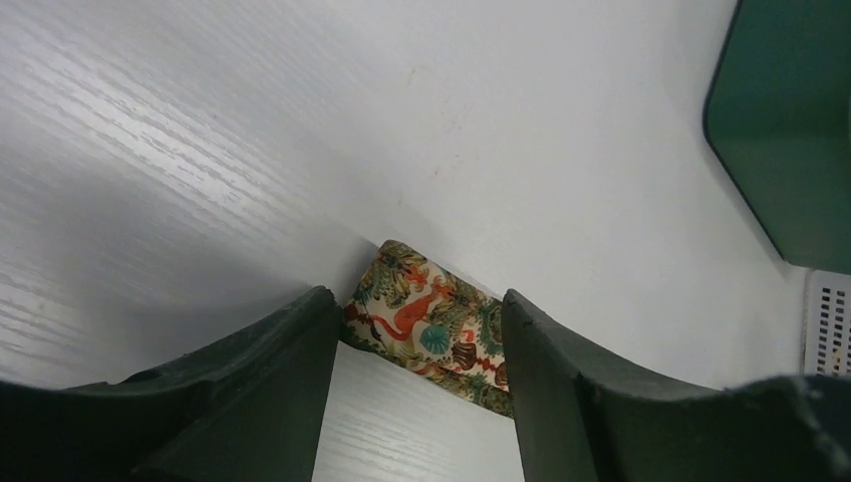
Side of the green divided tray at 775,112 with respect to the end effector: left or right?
Easy: right.

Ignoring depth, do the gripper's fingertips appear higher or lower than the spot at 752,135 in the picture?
In the picture, the gripper's fingertips appear lower than the spot at 752,135.

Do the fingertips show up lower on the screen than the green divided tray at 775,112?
Yes.

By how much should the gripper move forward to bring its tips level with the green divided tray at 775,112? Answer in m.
0.166 metres forward.

